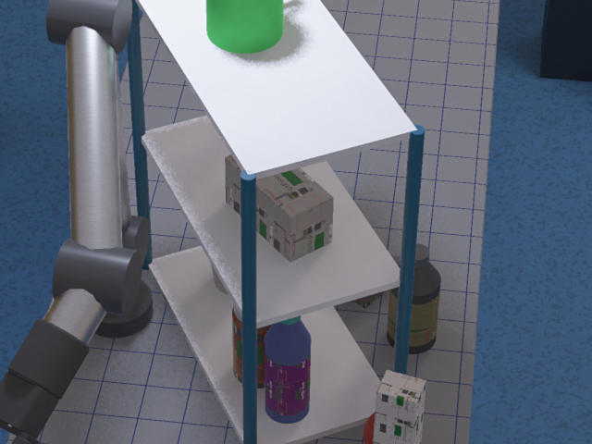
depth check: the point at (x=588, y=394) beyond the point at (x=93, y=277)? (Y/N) Y
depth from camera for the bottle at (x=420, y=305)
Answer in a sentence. The depth of the bottle at (x=420, y=305) is 2.31 m.
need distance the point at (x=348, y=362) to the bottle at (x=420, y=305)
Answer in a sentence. distance from the point at (x=348, y=362) to the bottle at (x=420, y=305) is roughly 0.12 m
